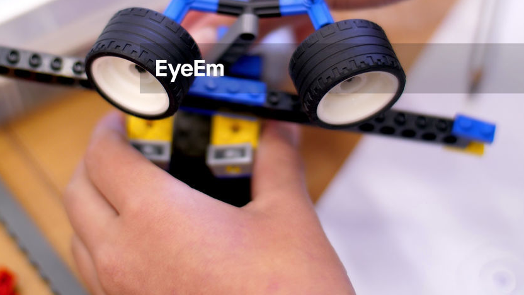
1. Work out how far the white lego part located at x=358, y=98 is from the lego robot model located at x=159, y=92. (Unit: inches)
Approx. 2.8 inches.
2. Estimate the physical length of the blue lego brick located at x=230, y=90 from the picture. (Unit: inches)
Approx. 1.1 inches.
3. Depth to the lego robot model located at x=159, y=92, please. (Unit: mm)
Approx. 256 millimeters.
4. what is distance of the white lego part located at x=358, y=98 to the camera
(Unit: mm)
Approx. 257 millimeters.
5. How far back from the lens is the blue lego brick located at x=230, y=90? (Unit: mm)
Approx. 279 millimeters.
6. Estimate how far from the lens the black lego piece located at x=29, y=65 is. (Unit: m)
Approx. 0.278 meters.
